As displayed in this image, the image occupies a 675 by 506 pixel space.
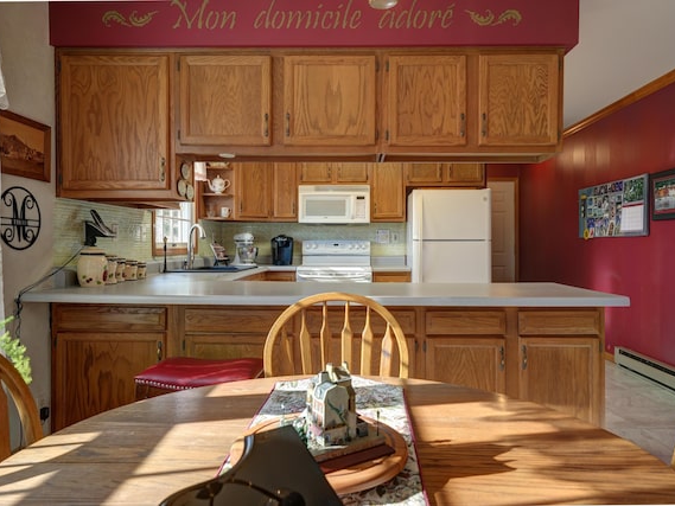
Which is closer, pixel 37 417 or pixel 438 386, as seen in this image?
pixel 37 417

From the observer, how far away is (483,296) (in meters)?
2.11

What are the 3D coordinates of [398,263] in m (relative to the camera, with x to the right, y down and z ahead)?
(0.67, 0.12, 5.12)

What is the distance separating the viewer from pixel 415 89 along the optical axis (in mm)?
2510

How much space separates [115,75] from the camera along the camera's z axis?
2.55 m

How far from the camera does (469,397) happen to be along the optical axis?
1095 mm

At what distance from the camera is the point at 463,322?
2219 millimetres

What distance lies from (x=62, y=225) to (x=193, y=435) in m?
2.16

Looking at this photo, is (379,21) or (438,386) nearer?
(438,386)

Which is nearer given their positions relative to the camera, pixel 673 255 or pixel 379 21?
pixel 379 21

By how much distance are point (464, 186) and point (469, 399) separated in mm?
3927

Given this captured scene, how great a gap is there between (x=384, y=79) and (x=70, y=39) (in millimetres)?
1693

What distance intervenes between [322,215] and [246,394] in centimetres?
371

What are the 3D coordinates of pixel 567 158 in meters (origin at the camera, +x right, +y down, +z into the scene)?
(2.69, -1.11, 5.34)

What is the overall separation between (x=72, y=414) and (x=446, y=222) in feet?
11.1

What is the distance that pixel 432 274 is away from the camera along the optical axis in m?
4.48

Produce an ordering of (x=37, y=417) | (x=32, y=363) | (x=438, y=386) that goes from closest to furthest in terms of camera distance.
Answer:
1. (x=37, y=417)
2. (x=438, y=386)
3. (x=32, y=363)

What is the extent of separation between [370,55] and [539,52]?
905mm

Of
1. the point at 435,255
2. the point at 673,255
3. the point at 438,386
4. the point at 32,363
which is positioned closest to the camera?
the point at 438,386

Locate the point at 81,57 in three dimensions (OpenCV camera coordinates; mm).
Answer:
(-1391, -1064, 2537)

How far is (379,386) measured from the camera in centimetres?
116

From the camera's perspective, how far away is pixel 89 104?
255 centimetres

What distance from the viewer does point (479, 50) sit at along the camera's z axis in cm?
248
